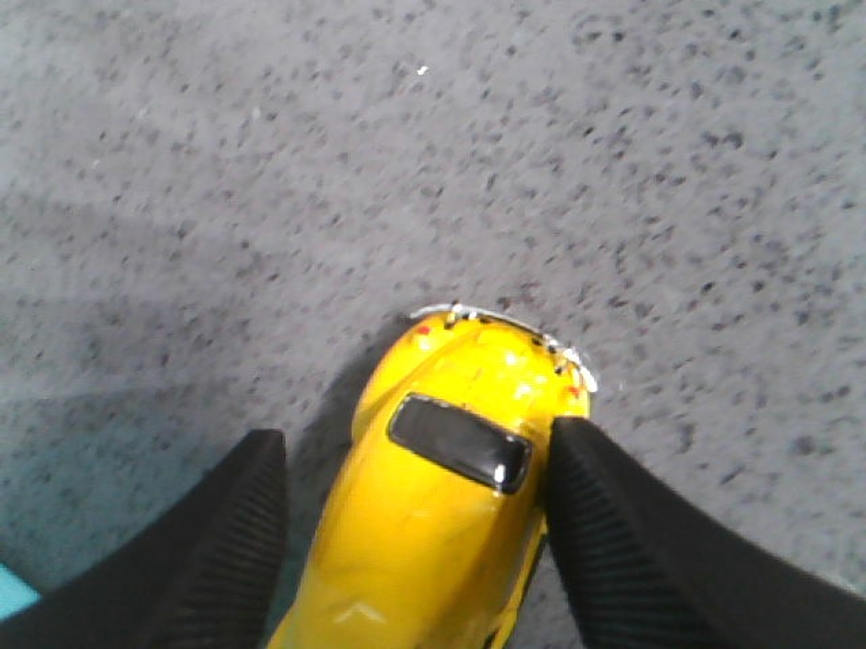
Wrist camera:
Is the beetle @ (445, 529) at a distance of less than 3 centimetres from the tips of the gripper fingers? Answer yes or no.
Yes
